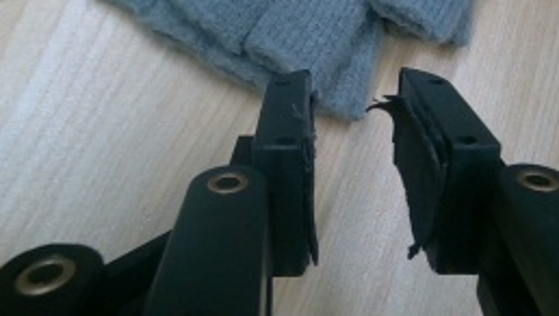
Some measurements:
Please report the distance between the lens and pixel (438, 280).
A) 0.20 m B) 0.09 m C) 0.14 m

C

Tell me the distance from the viewpoint to pixel (146, 24).
A) 0.28 m B) 0.08 m C) 0.15 m

C

Can you tell me whether pixel (57, 91) or pixel (53, 260) is closer to the camera?
A) pixel (57, 91) B) pixel (53, 260)

B

how far away is pixel (146, 24) from pixel (438, 280)
A) 0.23 m B) 0.06 m C) 0.03 m D) 0.12 m

D

Depth order question: does pixel (518, 299) come after pixel (354, 202) going away from the camera?
A) Yes B) No

B

How far are pixel (57, 91) and pixel (55, 213) from each other?
A) 0.03 m B) 0.01 m C) 0.06 m D) 0.02 m

A

How far is pixel (55, 213) from me, looking through this camera?
A) 0.07 m B) 0.25 m C) 0.13 m

C

